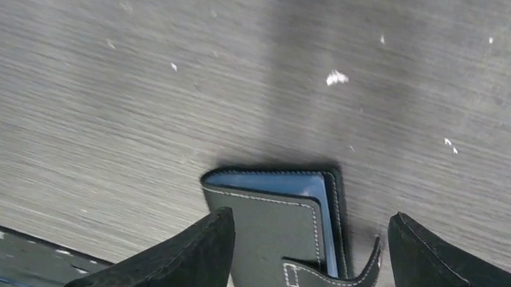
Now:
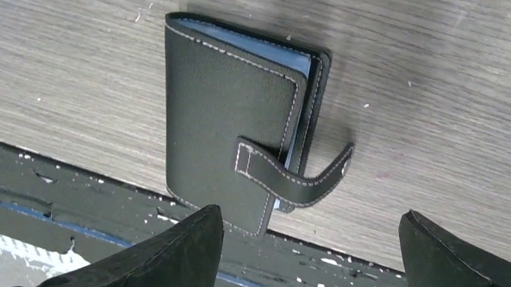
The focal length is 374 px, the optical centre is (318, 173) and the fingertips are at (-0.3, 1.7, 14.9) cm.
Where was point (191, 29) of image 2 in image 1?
[220, 185]
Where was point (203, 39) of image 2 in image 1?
[230, 191]
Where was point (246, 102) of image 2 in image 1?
[279, 230]
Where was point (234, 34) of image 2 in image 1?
[254, 174]
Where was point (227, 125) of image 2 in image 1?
[270, 251]
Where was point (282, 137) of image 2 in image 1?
[316, 251]
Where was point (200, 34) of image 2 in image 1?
[227, 188]
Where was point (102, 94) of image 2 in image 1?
[144, 211]
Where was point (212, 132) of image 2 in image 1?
[261, 259]
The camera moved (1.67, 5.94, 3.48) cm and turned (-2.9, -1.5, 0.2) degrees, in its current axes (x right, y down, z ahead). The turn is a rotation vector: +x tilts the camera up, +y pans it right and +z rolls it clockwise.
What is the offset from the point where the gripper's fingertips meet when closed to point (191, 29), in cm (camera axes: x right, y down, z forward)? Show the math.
Match in image 1: (220, 185)
Lens distortion: small
Without the rotation = (220, 185) rotated by (2.9, 1.5, -0.2) degrees = (230, 166)
Disparity in y = 166 − 29 = 137 px
Pixels from centre = 166 − 173 = -7 px
Depth = (focal length × move down − pixels from centre × move ahead) / disparity = (374 × 5.94 − (-7) × 3.48) / 137 = (2221.56 − (-24.36)) / 137 = 2245.92 / 137 = 16.4 cm
Right of the camera = (x − centre x) × depth / focal length = (191 − 318) × 16.4 / 374 = -5.6 cm
Down from the camera = (y − centre y) × depth / focal length = (29 − 173) × 16.4 / 374 = -6.3 cm
From the fingertips = (right, down, depth) − fingertips = (-5.6, -6.3, 16.4) − (-0.3, 1.7, 14.9) = (-5.3, -8.0, 1.5) cm
Between the fingers? no
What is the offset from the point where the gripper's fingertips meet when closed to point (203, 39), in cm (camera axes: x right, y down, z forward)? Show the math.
Match in image 1: (230, 191)
Lens distortion: small
Without the rotation = (230, 191) rotated by (2.9, 1.5, -0.2) degrees = (240, 172)
Disparity in y = 172 − 39 = 133 px
Pixels from centre = 172 − 173 = -1 px
Depth = (focal length × move down − pixels from centre × move ahead) / disparity = (374 × 5.94 − (-1) × 3.48) / 133 = (2221.56 − (-3.48)) / 133 = 2225.04 / 133 = 16.7 cm
Right of the camera = (x − centre x) × depth / focal length = (203 − 318) × 16.7 / 374 = -5.1 cm
Down from the camera = (y − centre y) × depth / focal length = (39 − 173) × 16.7 / 374 = -6.0 cm
From the fingertips = (right, down, depth) − fingertips = (-5.1, -6.0, 16.7) − (-0.3, 1.7, 14.9) = (-4.8, -7.7, 1.8) cm
Between the fingers? no
